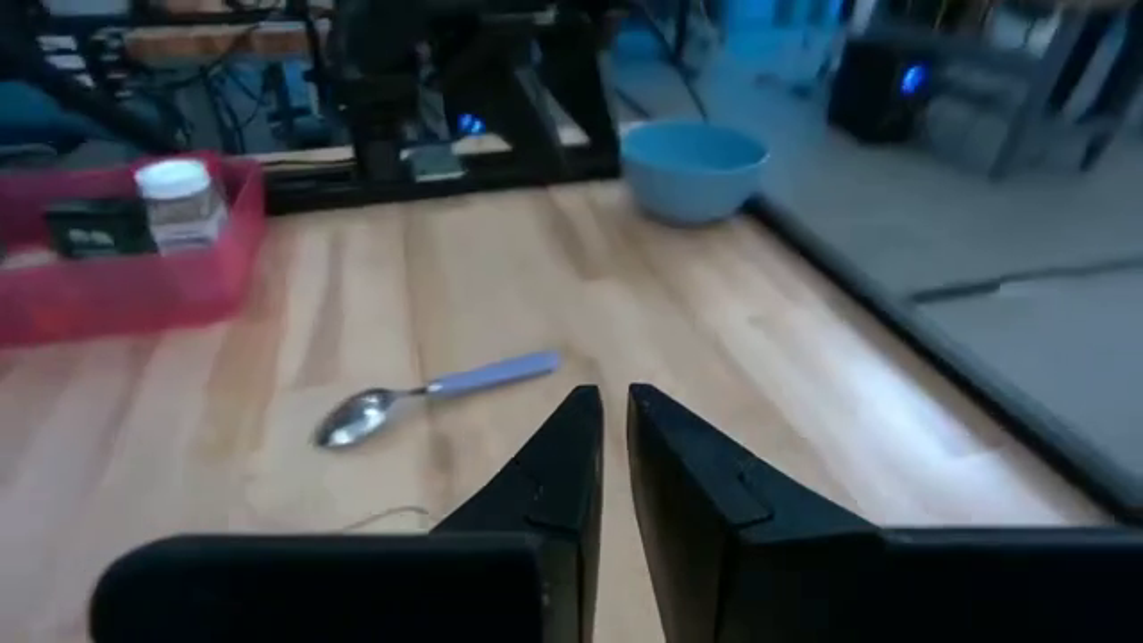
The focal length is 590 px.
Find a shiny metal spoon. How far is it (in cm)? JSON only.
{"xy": [359, 417], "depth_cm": 36.6}
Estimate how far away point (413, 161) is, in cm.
65.3
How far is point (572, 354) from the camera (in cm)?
42.4
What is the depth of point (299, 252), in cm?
53.8
